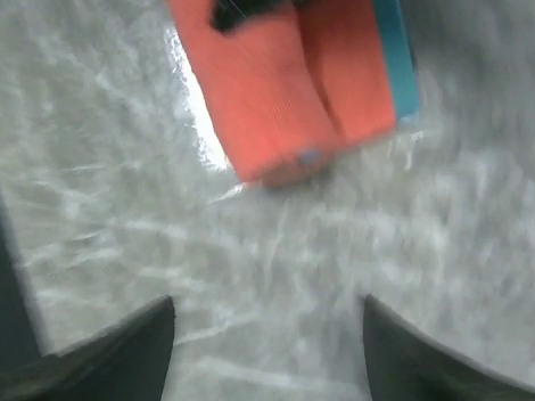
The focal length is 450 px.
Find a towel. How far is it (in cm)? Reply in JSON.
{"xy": [307, 81], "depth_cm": 21.2}
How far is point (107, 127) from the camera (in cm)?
26.9
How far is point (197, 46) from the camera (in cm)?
21.9
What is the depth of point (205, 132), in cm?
26.0
